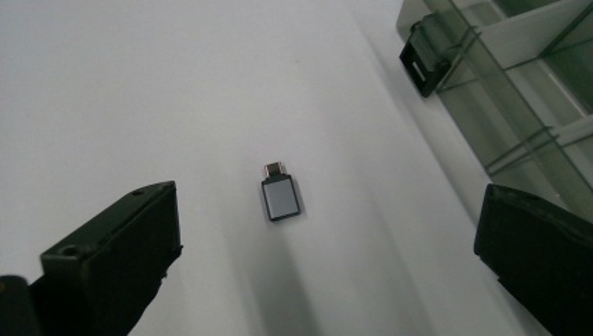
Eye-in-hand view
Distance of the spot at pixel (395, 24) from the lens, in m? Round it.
0.18 meters.
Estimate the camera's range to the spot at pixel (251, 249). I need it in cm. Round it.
About 14 centimeters.
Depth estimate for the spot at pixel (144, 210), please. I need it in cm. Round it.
About 7 centimeters from the camera.
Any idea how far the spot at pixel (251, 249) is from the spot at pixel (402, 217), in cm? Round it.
Just about 7 centimeters.
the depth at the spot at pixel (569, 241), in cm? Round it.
Around 6 centimeters.
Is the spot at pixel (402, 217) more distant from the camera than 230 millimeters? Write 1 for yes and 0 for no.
0
